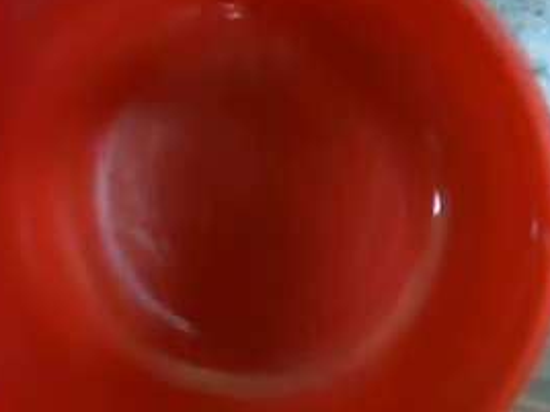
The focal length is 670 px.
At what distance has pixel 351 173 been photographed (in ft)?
0.285

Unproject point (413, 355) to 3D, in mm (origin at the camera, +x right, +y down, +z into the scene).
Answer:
(17, 18, 78)

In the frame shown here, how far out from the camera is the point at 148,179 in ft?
0.293

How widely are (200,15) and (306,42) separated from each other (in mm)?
12

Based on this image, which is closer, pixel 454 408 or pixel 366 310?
pixel 454 408

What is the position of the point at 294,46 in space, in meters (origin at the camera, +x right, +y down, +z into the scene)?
(0.003, -0.019, 0.081)

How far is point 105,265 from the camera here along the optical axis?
0.089m

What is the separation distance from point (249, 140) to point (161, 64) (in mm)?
14

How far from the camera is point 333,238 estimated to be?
88mm

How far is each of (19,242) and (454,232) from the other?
5.0cm

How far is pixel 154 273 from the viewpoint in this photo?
0.090 m

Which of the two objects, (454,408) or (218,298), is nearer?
(454,408)

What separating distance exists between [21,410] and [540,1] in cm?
8.1

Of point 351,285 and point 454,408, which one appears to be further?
point 351,285

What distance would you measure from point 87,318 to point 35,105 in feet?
0.087

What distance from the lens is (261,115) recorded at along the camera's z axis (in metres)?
0.087

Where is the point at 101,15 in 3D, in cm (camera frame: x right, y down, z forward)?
(-1.7, -1.9, 7.3)

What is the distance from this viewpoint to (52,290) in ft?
0.271

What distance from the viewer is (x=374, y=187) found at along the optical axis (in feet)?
0.283

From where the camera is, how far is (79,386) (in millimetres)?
80
